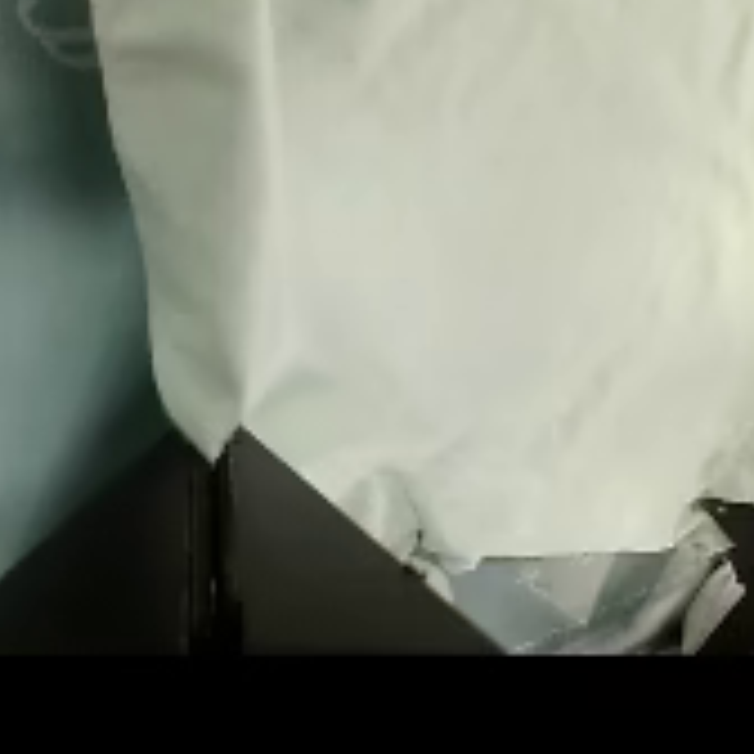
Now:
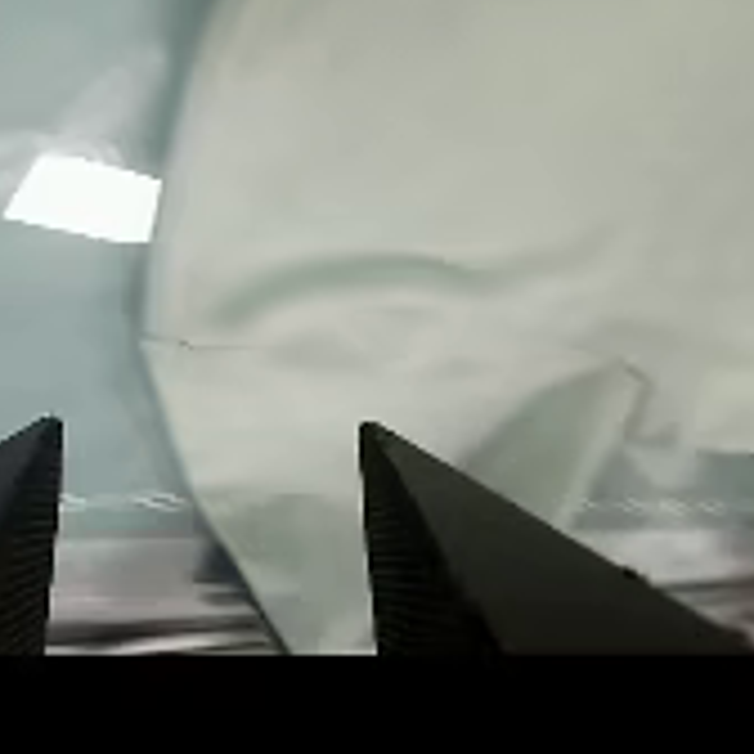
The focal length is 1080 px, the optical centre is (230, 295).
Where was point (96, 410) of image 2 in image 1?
out of view
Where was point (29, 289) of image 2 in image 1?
out of view
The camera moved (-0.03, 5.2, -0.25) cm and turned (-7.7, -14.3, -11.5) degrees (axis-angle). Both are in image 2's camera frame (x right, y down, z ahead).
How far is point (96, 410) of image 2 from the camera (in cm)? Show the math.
Match in image 1: out of view, so can't triangulate
Estimated depth ≈ 29.0 cm
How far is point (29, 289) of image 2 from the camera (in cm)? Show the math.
Match in image 1: out of view, so can't triangulate
Estimated depth ≈ 25.0 cm
